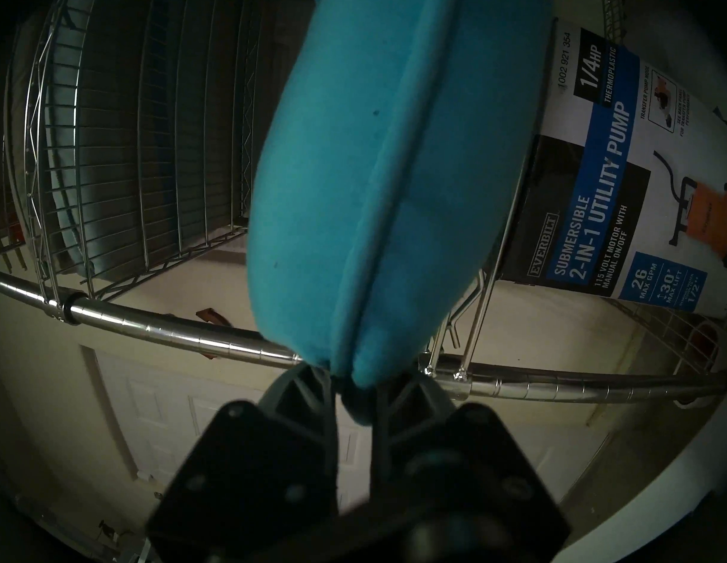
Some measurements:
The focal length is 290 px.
Locate the teal tufted cushion and estimate the distance from the camera (m).
Answer: x=373, y=169, 0.07 meters
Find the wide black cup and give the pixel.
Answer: Not in this picture
